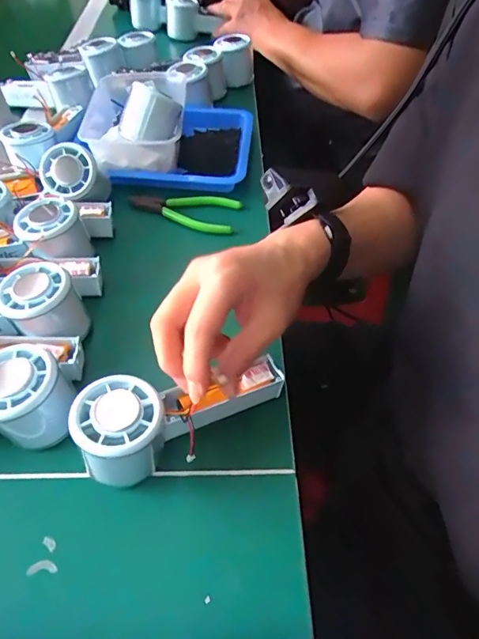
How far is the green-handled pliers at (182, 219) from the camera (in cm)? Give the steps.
Edges: (130, 205), (243, 205)
Physical span parallel to the image plane ≈ 12.8 cm
Span in the image = 243 - 130 = 113 px
Focal length ≈ 450 px
Depth = focal length · physical span / span in the image = 450 · 12.8 / 113 = 51.0 cm
